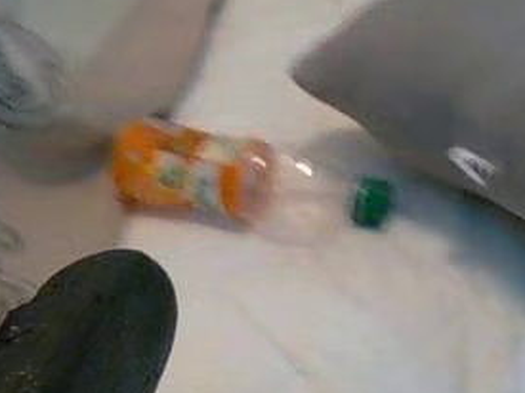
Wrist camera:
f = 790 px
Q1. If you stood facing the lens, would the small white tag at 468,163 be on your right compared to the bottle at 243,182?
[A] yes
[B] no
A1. [B] no

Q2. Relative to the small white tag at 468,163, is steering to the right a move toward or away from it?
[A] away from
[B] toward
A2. [B] toward

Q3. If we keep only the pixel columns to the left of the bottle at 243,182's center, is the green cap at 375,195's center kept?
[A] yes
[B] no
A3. [B] no

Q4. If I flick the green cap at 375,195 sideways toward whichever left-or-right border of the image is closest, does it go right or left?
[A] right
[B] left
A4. [A] right

